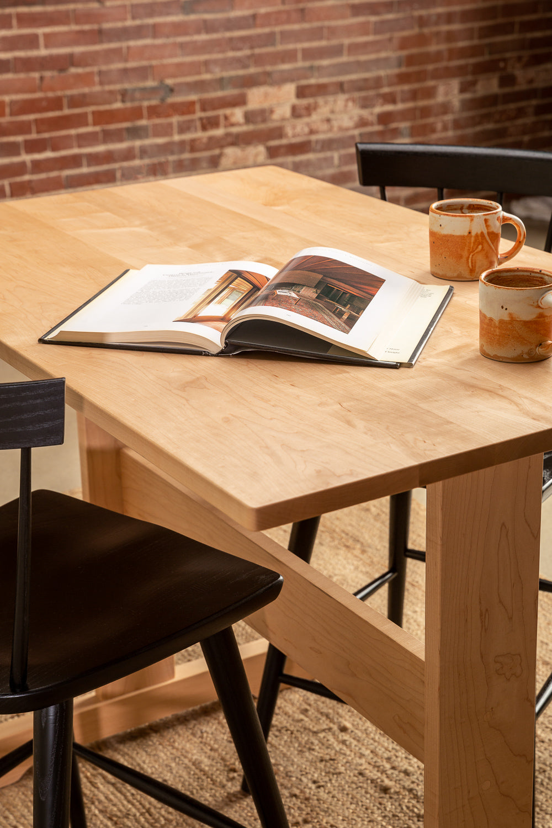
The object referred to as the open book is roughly 0.5 meters long.
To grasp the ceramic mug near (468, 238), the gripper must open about 0.1 meters.
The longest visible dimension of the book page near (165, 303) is 0.3 meters.
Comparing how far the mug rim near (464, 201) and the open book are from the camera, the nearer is the open book.
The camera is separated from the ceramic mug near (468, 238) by 1.8 meters.
